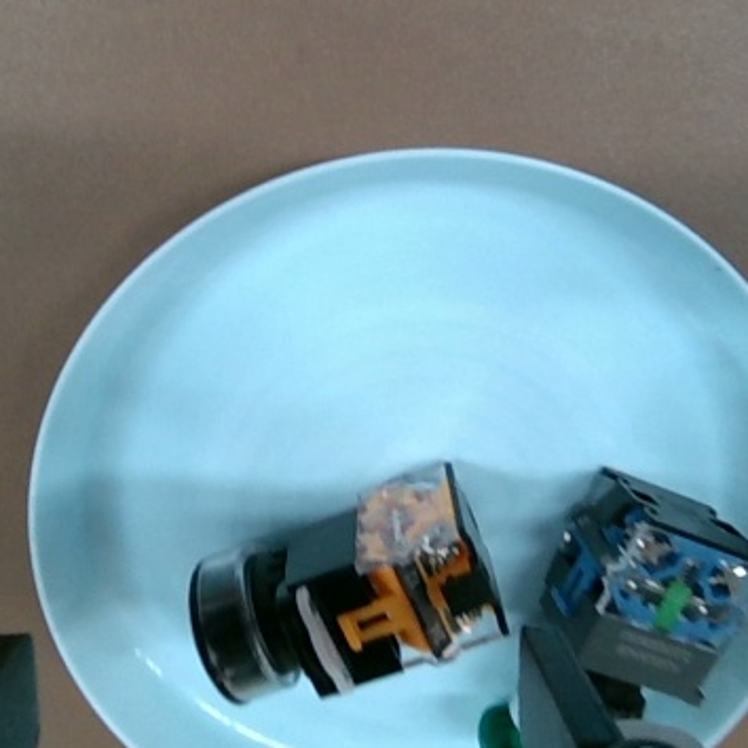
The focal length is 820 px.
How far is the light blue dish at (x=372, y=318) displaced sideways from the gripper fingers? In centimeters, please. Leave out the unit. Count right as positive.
1.9

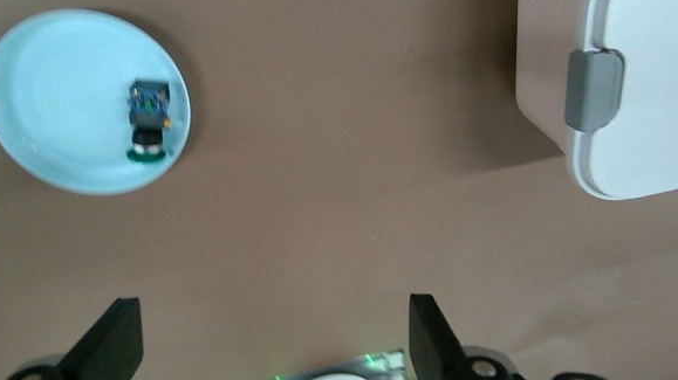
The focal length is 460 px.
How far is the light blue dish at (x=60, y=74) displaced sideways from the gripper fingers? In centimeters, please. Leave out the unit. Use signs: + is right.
-22.6

